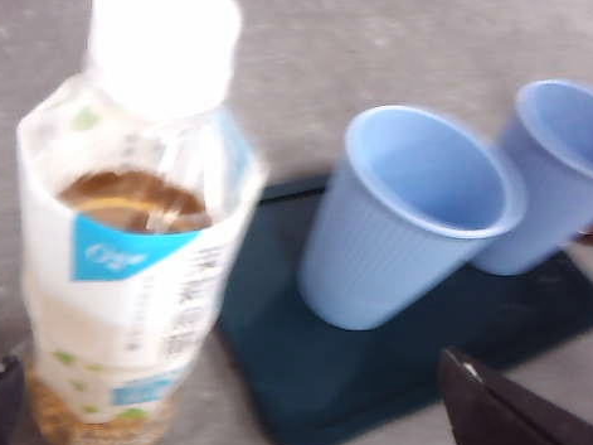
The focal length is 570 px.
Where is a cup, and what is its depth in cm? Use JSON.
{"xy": [418, 196], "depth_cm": 31.7}
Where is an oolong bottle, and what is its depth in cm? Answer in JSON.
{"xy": [141, 174], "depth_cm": 12.8}
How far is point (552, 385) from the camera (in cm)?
34.2
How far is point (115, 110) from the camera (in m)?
0.122
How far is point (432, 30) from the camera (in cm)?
57.9
